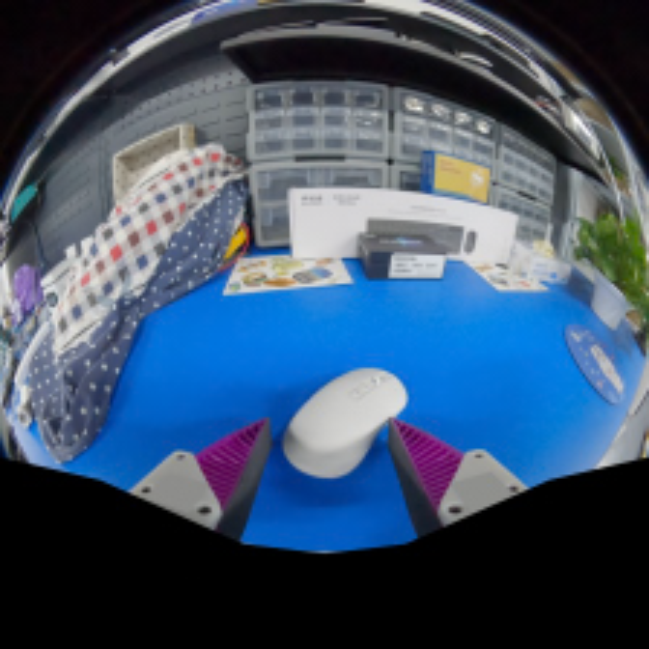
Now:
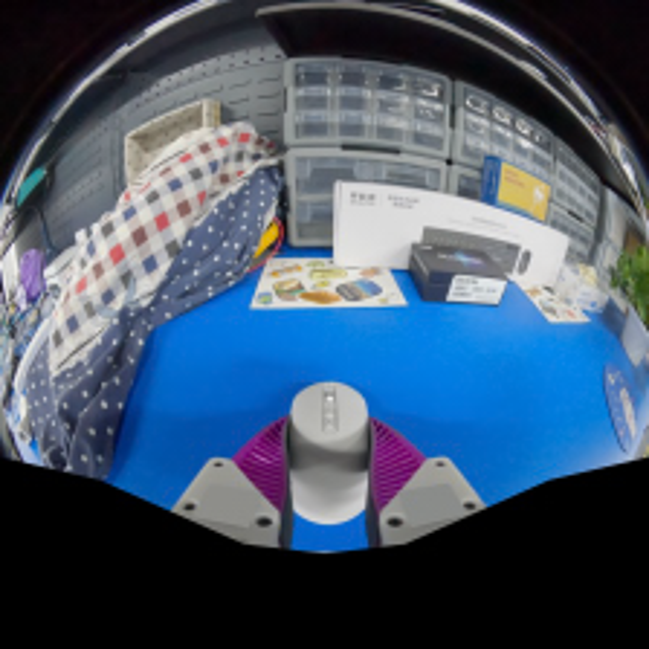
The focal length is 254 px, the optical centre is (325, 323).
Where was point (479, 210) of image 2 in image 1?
[417, 199]
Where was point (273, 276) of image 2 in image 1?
[242, 271]
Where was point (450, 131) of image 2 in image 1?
[389, 134]
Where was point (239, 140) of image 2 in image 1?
[210, 159]
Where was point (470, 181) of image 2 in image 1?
[411, 175]
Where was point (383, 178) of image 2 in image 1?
[332, 181]
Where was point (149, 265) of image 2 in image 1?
[141, 262]
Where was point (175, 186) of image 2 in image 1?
[160, 199]
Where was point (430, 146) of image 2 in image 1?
[371, 149]
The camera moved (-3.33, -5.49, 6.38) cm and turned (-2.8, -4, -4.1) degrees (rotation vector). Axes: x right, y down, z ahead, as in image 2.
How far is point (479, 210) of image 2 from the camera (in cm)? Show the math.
In image 1: (417, 199)
Lens distortion: too large to triangulate
Depth ≈ 32.8 cm
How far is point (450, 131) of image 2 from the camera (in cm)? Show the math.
In image 1: (389, 134)
Lens distortion: too large to triangulate
Depth ≈ 29.6 cm
